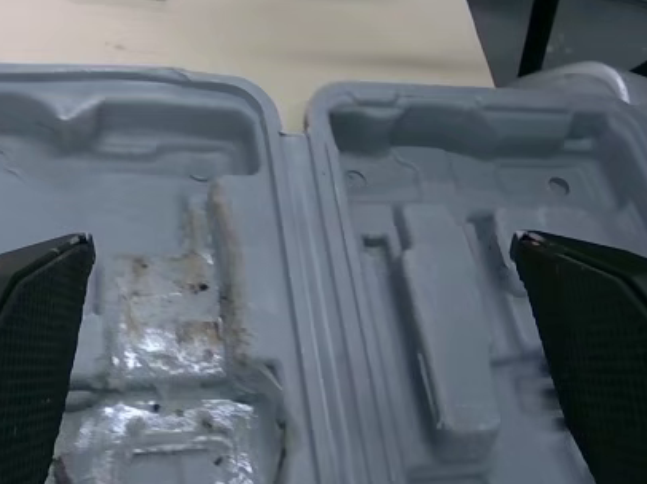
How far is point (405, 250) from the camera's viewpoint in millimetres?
171

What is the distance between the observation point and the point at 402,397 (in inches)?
6.06

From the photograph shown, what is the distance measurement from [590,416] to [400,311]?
82 millimetres

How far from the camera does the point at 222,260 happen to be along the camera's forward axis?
0.529 feet

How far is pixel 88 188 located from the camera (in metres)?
0.17

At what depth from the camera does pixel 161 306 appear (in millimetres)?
153

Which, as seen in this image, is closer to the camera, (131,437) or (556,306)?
(556,306)

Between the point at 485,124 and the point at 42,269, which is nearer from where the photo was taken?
the point at 42,269

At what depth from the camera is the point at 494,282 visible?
0.589 feet

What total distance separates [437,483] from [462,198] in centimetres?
8.3

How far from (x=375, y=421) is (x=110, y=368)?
0.205ft

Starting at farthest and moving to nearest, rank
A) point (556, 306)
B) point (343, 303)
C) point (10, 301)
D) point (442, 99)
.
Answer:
point (442, 99) → point (343, 303) → point (556, 306) → point (10, 301)

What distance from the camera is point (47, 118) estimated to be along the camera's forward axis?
16.7cm

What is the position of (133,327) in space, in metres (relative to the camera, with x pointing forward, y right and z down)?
(0.149, -0.046, 0.021)

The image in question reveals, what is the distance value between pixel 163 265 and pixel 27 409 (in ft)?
0.29

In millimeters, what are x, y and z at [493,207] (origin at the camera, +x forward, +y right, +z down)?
(195, 51, -10)

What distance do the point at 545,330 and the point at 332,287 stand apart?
0.240 feet

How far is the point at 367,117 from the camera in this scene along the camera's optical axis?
0.19m

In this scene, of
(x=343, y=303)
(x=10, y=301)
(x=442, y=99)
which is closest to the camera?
(x=10, y=301)

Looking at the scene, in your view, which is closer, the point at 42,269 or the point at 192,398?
the point at 42,269

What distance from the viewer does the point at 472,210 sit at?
0.629 ft

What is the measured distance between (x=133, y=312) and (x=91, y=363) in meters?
0.02

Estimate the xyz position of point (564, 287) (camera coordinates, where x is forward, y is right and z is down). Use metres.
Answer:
(0.092, 0.034, 0.006)
